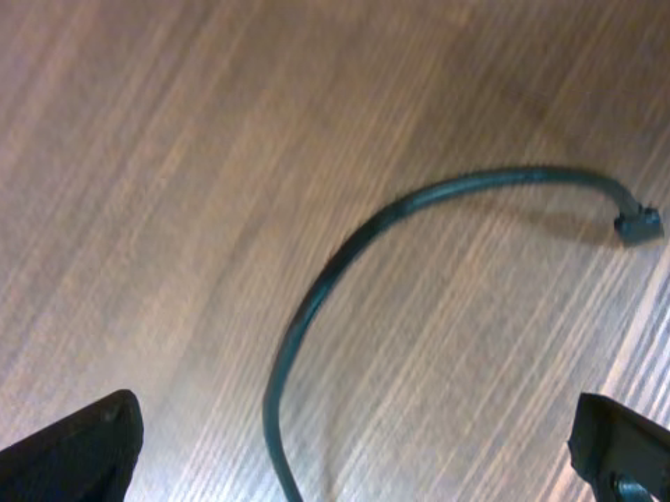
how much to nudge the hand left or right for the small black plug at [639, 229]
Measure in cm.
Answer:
11.6 centimeters to the right
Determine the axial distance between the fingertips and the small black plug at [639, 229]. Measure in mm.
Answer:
106 millimeters
